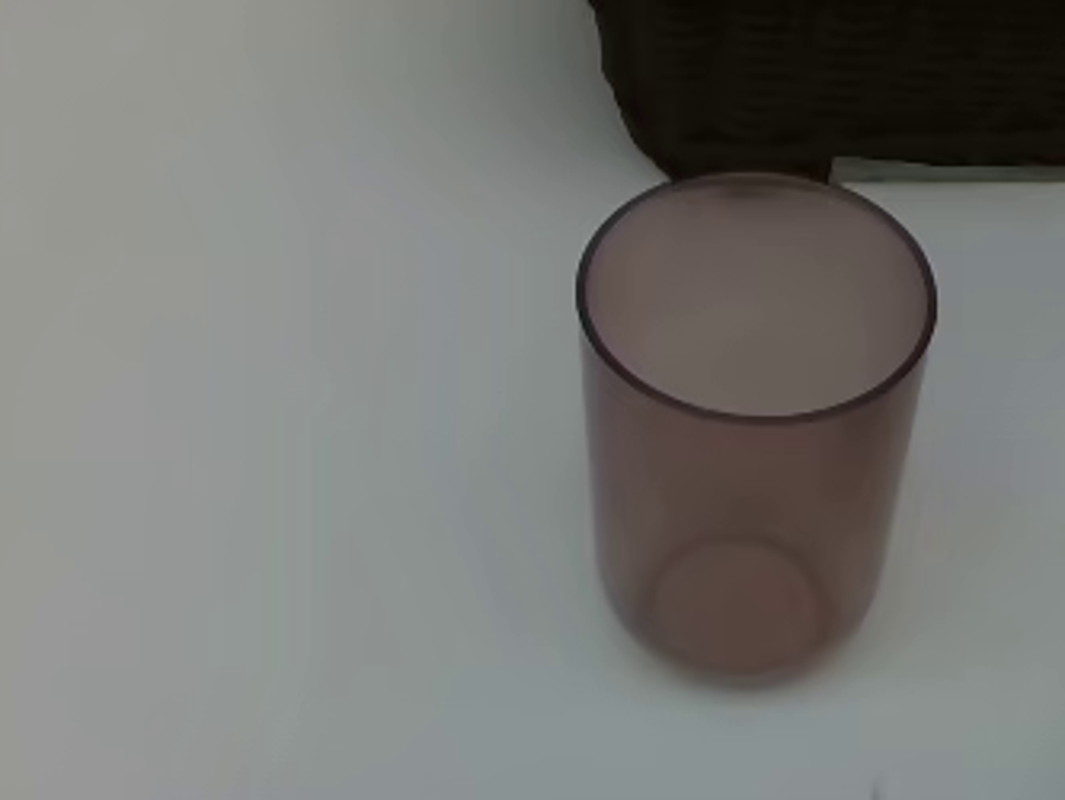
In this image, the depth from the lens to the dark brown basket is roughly 19.1 in.
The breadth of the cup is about 2.5 in.
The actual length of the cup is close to 4.4 in.
